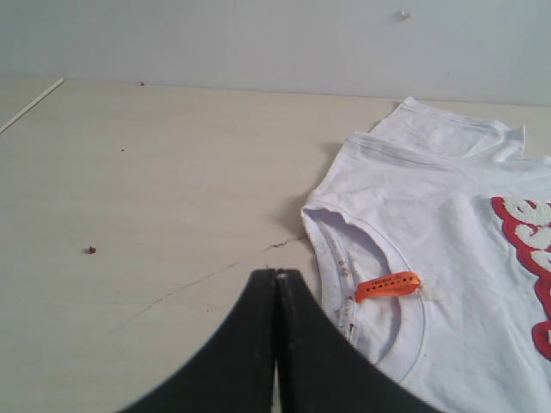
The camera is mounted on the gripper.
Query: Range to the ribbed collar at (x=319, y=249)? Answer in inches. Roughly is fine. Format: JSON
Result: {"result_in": 15}
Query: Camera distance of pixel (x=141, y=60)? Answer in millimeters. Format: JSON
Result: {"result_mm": 654}
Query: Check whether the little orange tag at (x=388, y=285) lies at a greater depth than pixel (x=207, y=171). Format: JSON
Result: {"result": false}
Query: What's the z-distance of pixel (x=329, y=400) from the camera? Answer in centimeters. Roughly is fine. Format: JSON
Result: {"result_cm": 6}
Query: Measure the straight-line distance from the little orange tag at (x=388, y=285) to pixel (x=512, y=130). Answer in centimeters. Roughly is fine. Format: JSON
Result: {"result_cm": 39}
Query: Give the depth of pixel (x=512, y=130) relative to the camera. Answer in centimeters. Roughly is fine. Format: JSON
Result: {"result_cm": 59}
